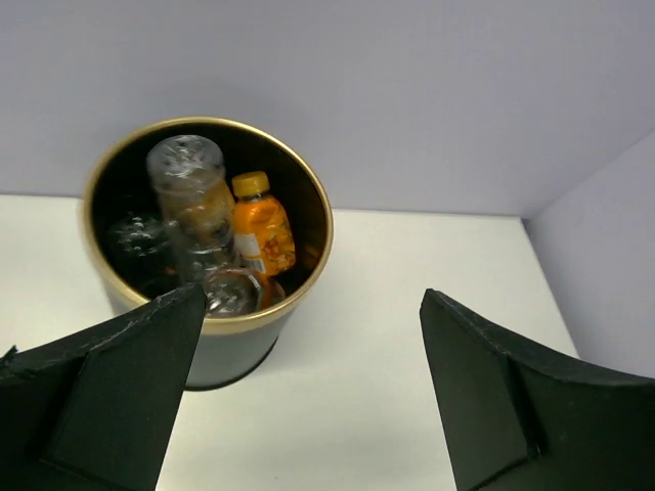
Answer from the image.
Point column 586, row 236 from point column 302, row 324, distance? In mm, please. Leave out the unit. 589
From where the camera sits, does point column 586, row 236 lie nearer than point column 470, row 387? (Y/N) N
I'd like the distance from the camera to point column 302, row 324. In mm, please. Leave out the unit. 625
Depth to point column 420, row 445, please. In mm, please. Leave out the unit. 591
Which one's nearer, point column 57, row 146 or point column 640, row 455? point column 640, row 455
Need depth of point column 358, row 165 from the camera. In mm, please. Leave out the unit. 651
